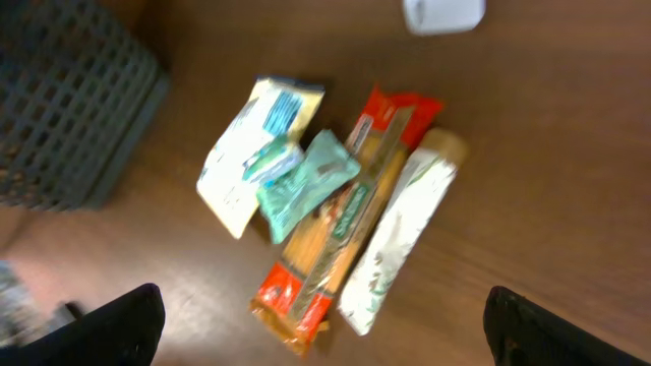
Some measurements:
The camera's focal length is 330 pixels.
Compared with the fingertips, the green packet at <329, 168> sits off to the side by 0.5 cm right.
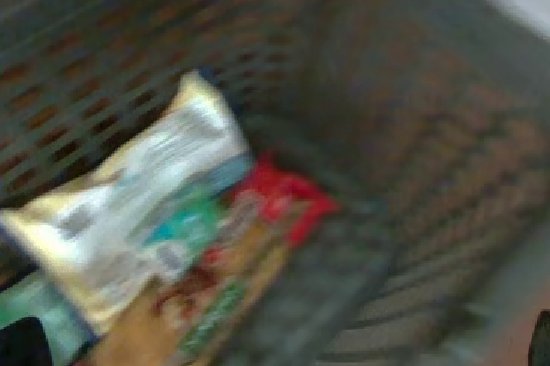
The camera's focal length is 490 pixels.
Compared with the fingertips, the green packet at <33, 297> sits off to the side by 21.5 cm left.
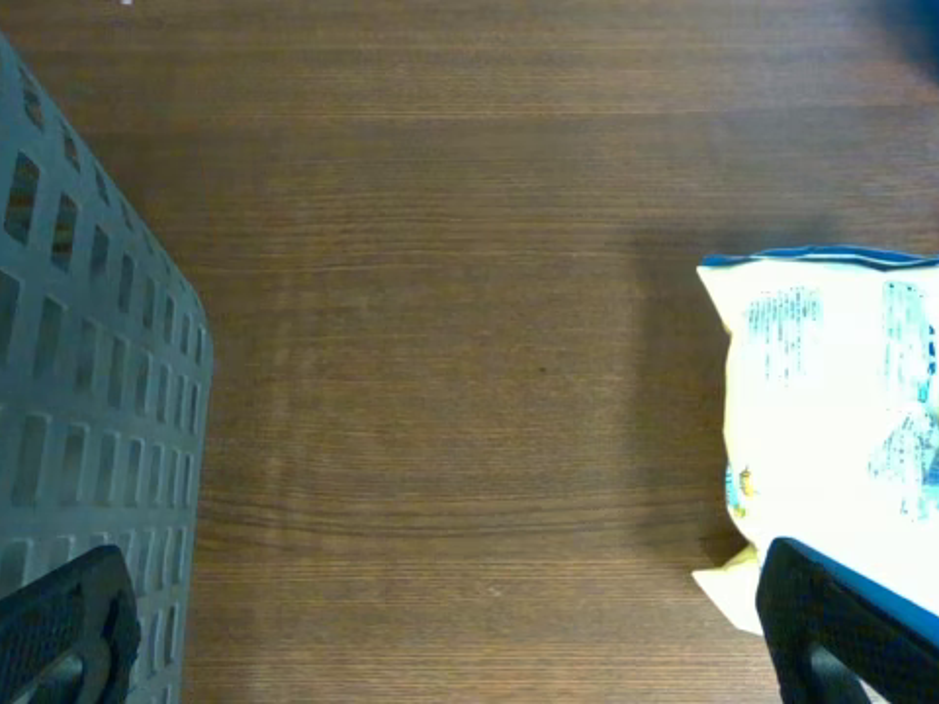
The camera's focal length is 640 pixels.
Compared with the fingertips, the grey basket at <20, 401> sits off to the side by 11.9 cm left.
